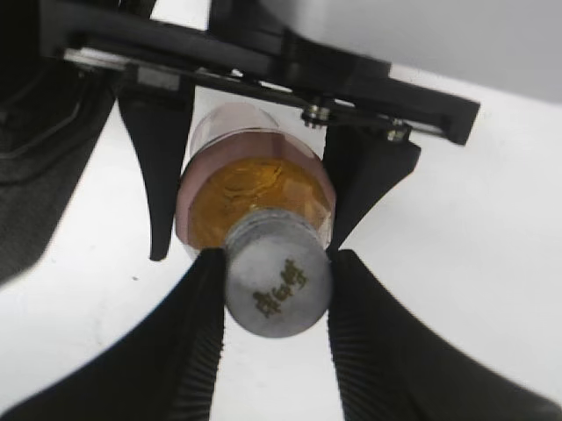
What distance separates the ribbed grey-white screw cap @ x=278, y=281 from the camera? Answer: 110 mm
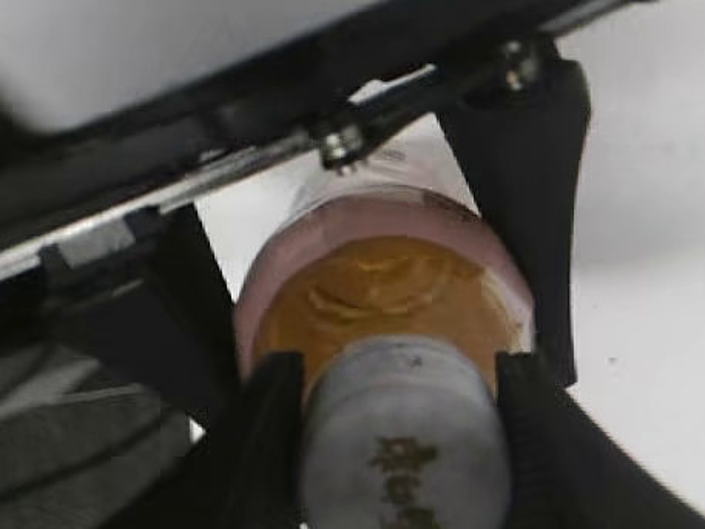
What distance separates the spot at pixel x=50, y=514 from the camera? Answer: 1139 mm
